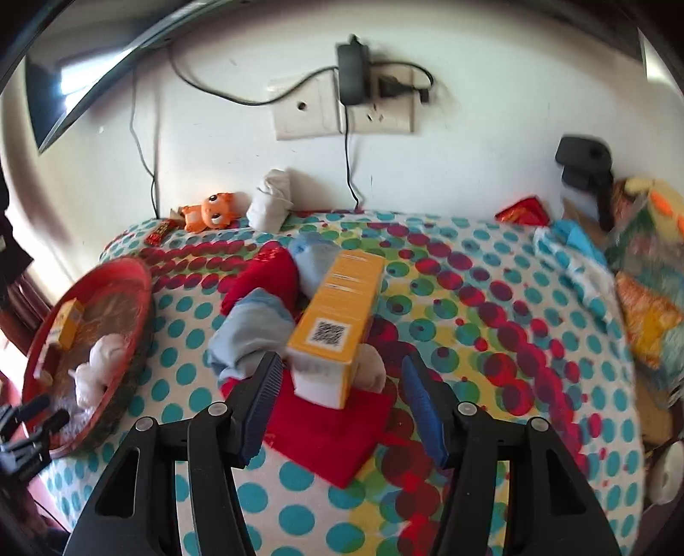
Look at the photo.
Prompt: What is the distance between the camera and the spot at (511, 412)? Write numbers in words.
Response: sixteen centimetres

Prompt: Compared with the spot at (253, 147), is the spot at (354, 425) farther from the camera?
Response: no

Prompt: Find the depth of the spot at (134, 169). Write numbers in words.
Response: thirty-four centimetres

